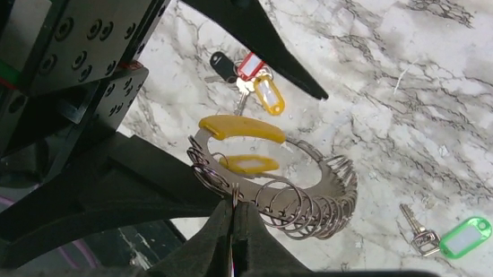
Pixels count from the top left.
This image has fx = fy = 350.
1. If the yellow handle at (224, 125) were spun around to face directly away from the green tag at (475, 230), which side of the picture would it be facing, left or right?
Left
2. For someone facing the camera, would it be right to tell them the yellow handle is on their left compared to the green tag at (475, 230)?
No
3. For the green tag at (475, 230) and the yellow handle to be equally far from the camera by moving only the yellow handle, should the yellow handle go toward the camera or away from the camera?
Away from the camera
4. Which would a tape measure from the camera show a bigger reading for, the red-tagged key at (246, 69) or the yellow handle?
The red-tagged key
